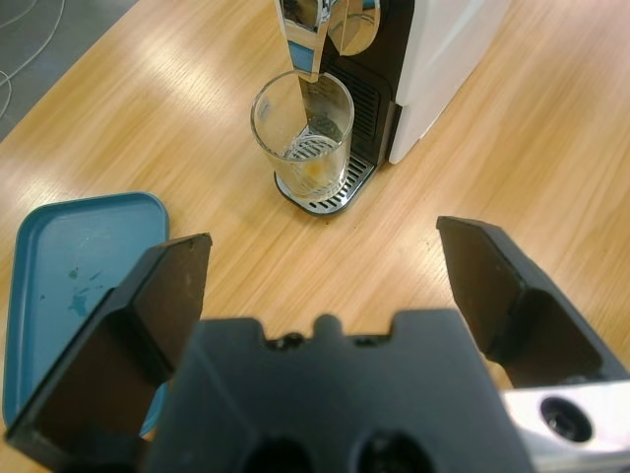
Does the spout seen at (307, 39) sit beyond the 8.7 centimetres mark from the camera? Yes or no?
yes
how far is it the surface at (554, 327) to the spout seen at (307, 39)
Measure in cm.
approx. 17.1 centimetres
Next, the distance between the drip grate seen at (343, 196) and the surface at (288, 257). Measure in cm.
approx. 8.1 centimetres
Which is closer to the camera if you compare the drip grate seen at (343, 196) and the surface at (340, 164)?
the surface at (340, 164)
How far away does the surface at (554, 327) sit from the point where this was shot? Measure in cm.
approx. 6.8 centimetres
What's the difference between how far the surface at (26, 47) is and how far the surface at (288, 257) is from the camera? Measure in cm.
approx. 110.0 centimetres
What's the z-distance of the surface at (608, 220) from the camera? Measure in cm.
approx. 27.9 centimetres
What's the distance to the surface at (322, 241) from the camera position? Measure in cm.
approx. 29.6 centimetres
